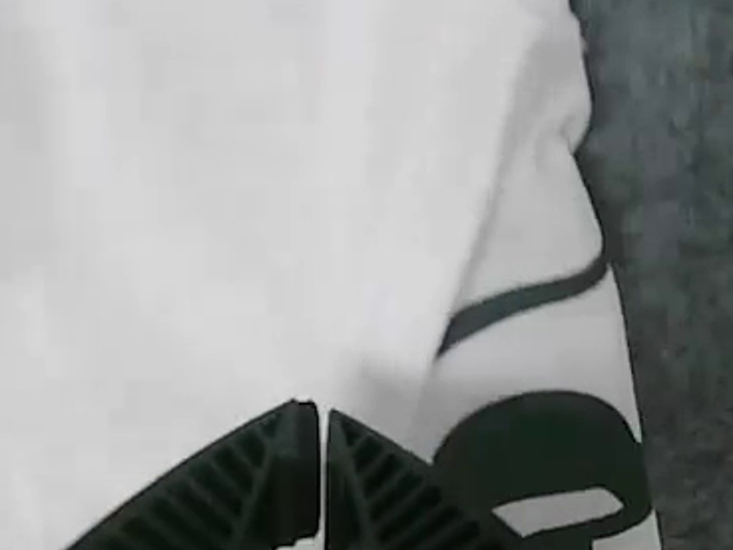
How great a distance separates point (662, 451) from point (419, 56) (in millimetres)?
87

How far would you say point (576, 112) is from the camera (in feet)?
0.47

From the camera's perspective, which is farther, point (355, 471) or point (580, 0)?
point (580, 0)

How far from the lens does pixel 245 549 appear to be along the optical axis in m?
0.10

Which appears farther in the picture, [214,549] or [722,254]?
[722,254]

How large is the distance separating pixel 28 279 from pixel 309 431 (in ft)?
0.19

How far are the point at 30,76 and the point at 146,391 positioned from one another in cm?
5.5

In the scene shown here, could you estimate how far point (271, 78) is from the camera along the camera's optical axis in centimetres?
14.2

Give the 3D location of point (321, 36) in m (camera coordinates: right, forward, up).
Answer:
(-0.007, 0.140, 0.037)

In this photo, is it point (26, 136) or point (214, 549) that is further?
point (26, 136)

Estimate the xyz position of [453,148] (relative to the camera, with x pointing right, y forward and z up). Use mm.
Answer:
(14, 142, 20)

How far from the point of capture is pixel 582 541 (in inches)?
6.39

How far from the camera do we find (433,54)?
5.48 inches

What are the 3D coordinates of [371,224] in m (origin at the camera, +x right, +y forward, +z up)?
(0.001, 0.146, 0.008)

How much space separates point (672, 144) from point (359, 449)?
74 mm

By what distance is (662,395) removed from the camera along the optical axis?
165 mm

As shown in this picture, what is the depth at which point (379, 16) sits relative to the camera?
0.14 m

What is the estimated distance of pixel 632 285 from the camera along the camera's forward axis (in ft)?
0.51

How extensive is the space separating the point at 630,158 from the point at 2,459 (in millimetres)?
120

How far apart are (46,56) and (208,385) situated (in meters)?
0.06

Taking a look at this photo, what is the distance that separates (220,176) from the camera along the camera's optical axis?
146 millimetres
